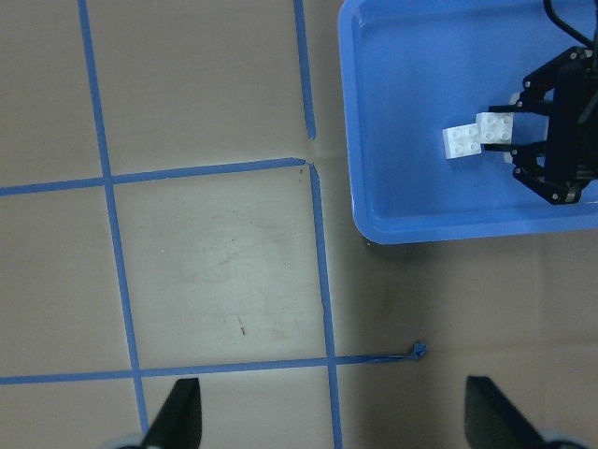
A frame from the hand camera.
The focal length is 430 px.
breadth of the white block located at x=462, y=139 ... 1.4 inches
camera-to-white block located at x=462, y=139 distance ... 18.0 inches
